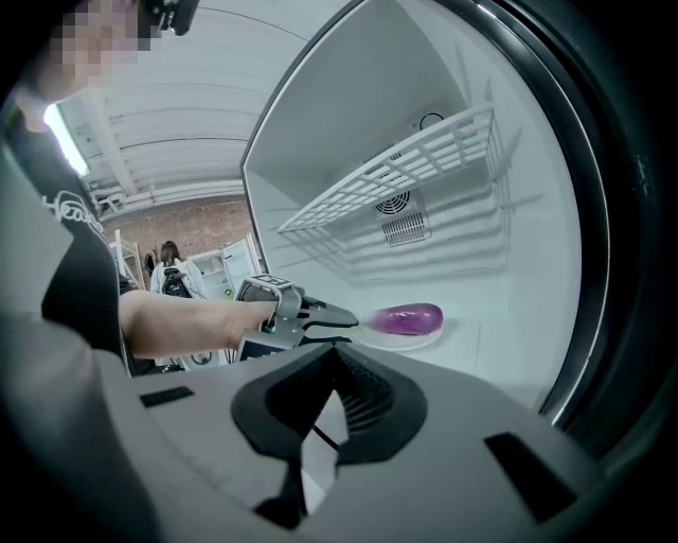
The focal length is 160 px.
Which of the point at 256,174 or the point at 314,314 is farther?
the point at 256,174

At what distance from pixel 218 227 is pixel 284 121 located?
291.8cm

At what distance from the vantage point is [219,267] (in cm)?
205.7

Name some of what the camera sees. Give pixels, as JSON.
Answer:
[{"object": "plate", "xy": [412, 340]}, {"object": "eggplant", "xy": [410, 315]}]

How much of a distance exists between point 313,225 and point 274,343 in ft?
0.89

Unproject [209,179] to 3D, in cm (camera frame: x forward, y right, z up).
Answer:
(217.8, -228.0, 153.2)

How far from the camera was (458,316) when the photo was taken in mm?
243

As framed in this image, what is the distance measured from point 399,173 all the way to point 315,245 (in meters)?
0.25

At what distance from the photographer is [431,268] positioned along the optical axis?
0.952ft

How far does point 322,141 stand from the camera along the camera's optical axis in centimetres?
26.7

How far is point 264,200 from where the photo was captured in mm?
307

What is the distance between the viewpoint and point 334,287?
40.3 cm

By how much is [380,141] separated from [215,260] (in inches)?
101.23

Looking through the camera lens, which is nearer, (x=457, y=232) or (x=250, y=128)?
(x=457, y=232)

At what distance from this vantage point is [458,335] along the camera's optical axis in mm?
204

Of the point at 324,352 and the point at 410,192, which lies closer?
the point at 324,352

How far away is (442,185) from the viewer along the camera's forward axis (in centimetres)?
23.1

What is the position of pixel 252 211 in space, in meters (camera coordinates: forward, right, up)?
(0.293, -0.173, 0.111)
